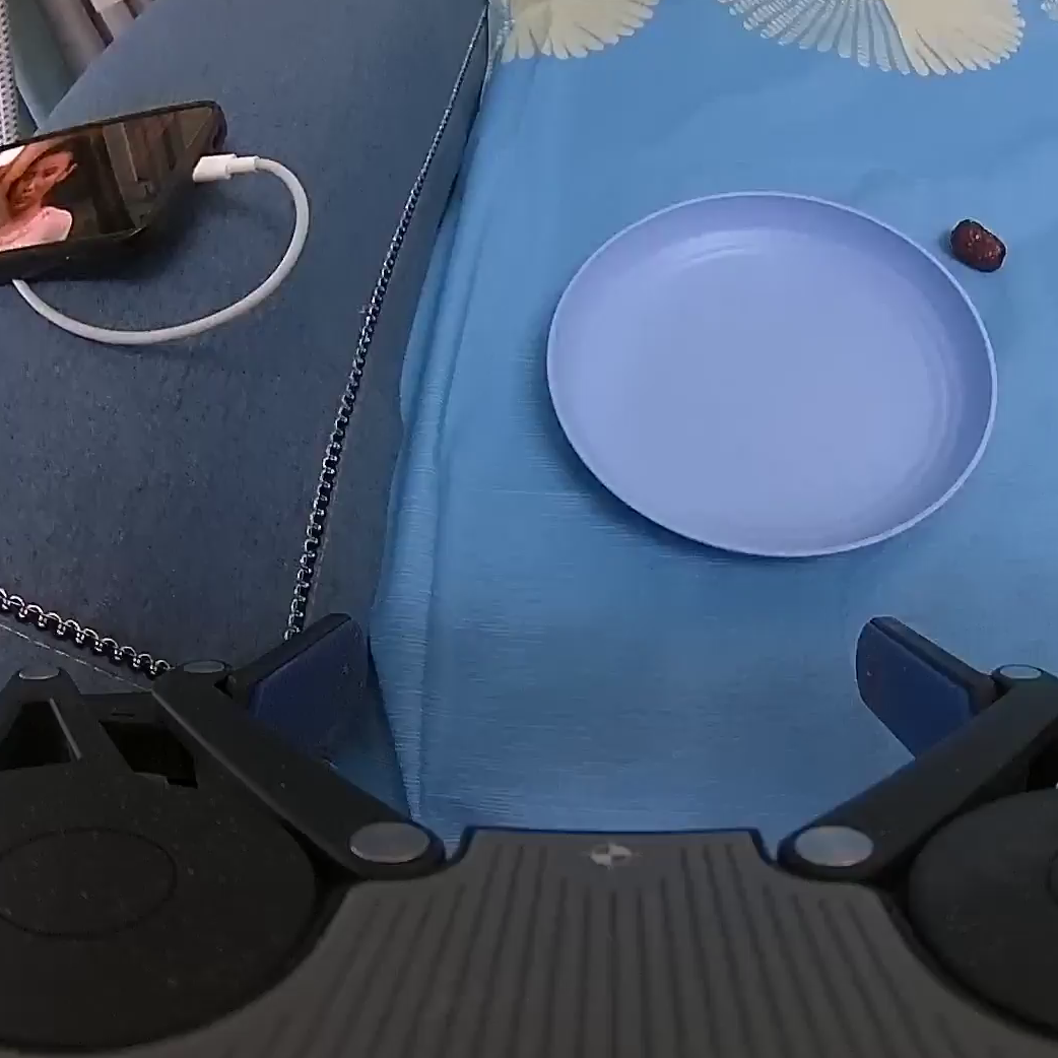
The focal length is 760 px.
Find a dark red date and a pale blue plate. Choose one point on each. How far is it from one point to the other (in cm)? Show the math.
Dark red date: pixel (974, 245), depth ≈ 36.5 cm
Pale blue plate: pixel (771, 373), depth ≈ 33.8 cm
Offset in the image plane ≈ 14.3 cm
Depth offset = 36.5 - 33.8 = 2.7 cm
Total distance = sqrt(offset in the image plane^2 + depth offset^2) = sqrt(14.3^2 + 2.7^2) = 14.6 cm
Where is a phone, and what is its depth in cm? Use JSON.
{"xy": [49, 203], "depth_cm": 20.1}
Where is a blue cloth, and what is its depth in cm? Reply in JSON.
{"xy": [579, 666], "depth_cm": 27.8}
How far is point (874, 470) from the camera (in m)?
0.308
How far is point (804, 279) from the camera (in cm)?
36.2
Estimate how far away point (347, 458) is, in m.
0.290
